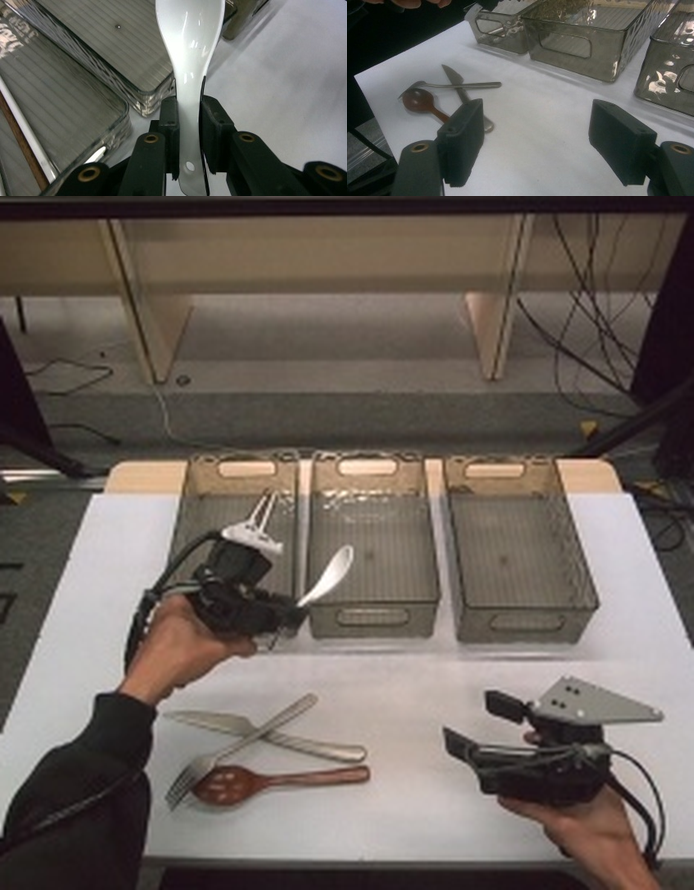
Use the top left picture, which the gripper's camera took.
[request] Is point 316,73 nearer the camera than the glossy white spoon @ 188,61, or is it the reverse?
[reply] The glossy white spoon @ 188,61.
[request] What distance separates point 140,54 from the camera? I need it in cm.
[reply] 24.5 centimetres.
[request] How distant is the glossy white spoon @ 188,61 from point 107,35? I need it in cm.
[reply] 20.4 centimetres.
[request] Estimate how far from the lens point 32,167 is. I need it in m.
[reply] 0.174 metres.
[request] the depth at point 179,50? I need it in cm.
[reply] 8.9 centimetres.
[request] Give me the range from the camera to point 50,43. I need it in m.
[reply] 0.233 metres.
